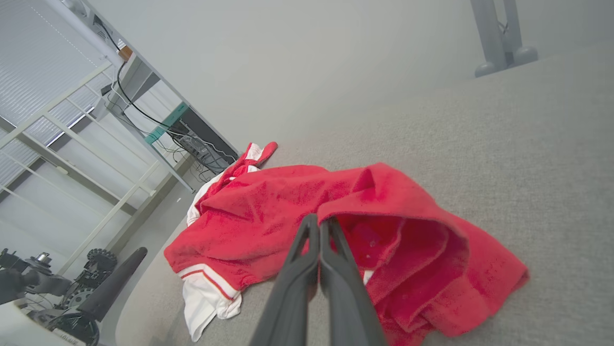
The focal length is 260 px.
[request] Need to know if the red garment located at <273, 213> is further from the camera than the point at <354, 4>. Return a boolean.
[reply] False
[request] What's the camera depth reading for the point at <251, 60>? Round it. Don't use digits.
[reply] Seventy-six centimetres
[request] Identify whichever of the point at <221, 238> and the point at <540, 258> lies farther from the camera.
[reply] The point at <221, 238>
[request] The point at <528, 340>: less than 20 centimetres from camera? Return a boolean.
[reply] True
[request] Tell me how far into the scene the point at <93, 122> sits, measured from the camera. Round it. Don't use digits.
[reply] One hundred ninety-eight centimetres
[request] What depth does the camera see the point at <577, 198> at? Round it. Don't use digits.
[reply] Fifteen centimetres
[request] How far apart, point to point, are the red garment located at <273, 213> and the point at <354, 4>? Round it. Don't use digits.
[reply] Fifty centimetres
